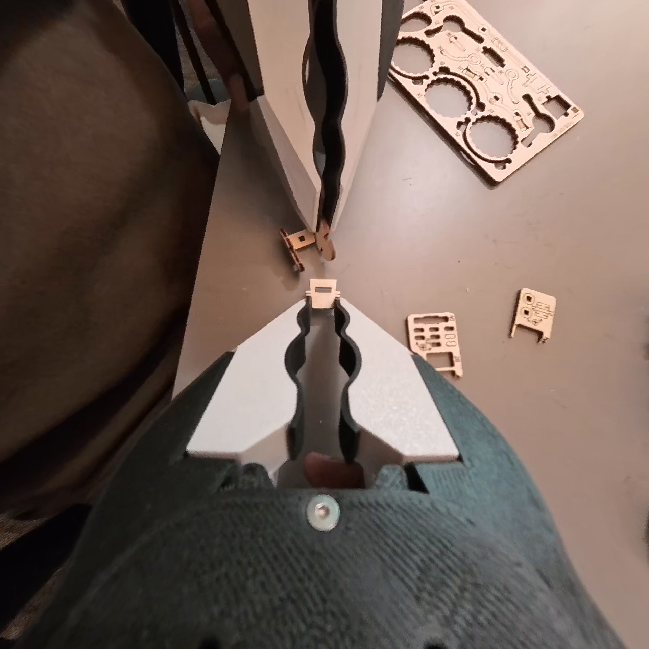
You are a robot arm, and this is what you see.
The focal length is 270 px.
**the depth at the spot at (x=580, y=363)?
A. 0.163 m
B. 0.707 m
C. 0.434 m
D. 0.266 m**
A

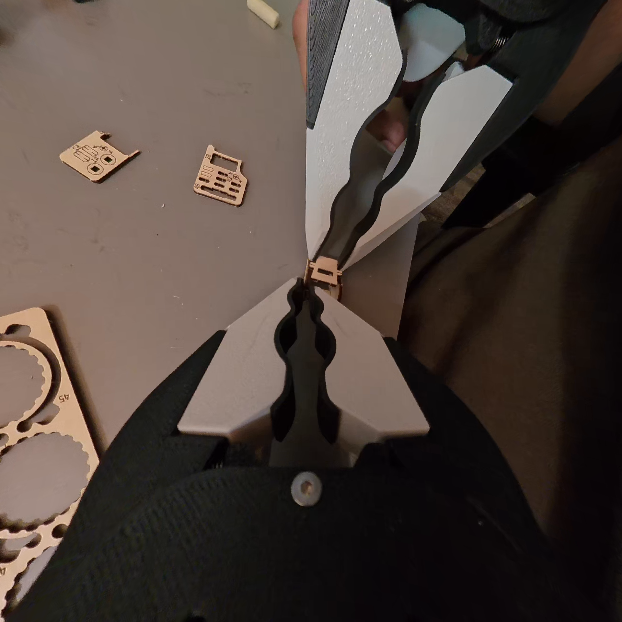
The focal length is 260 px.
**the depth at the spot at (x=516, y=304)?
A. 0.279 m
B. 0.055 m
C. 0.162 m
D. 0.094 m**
C

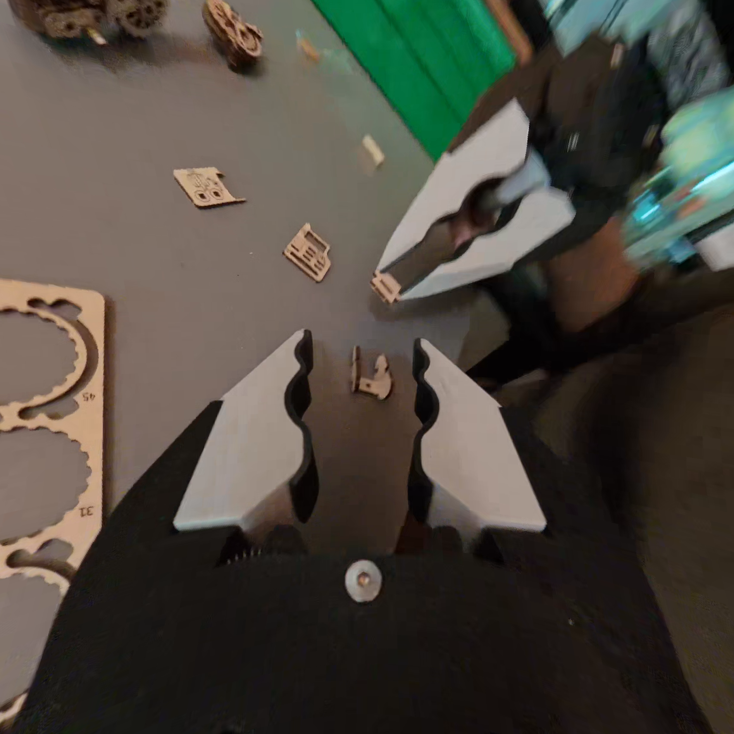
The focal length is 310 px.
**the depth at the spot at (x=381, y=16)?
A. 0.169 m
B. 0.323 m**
B

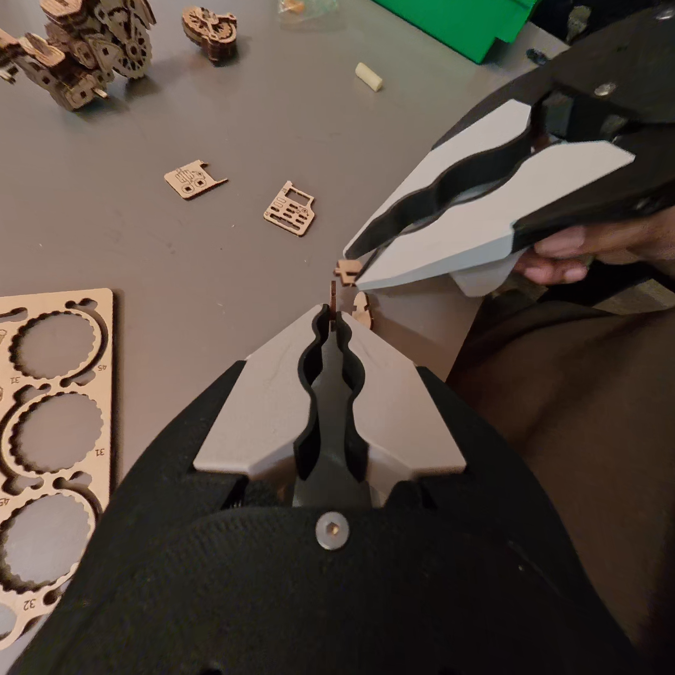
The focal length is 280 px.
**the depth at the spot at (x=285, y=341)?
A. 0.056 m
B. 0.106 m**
B

